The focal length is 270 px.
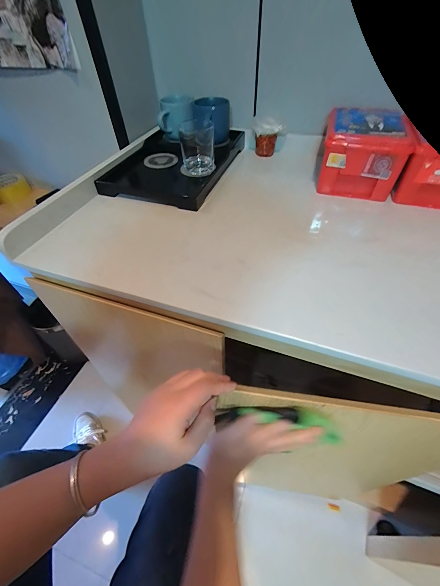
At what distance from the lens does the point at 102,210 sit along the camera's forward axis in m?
0.50

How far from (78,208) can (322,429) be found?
56.2 centimetres

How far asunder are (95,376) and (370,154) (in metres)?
1.19

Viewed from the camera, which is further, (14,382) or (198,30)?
(14,382)

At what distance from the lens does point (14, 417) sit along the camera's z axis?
1.06 meters

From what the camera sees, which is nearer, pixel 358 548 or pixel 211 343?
pixel 211 343

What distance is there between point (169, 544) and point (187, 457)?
0.26 m

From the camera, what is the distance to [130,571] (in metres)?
0.40

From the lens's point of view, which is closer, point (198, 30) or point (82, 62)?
point (82, 62)

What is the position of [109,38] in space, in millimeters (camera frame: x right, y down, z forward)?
(-247, -571, 595)

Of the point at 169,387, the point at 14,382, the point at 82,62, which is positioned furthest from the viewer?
the point at 14,382

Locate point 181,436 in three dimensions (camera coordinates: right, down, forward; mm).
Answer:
(-38, 142, 264)

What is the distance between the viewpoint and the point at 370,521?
2.500 ft

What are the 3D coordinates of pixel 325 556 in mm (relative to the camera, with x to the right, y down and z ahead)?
(285, 717, 723)

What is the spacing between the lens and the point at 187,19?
28.39 inches

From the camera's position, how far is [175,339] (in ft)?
1.33

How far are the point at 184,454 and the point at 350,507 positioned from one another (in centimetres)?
80.8

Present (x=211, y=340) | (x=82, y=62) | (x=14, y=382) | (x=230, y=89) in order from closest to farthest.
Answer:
(x=211, y=340) → (x=82, y=62) → (x=230, y=89) → (x=14, y=382)

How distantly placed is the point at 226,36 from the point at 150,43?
270 mm

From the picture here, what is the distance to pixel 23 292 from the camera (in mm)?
1078

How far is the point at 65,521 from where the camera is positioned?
0.26 meters

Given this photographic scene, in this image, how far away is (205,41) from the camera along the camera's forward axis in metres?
0.80

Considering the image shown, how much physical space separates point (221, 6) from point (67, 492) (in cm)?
112.1
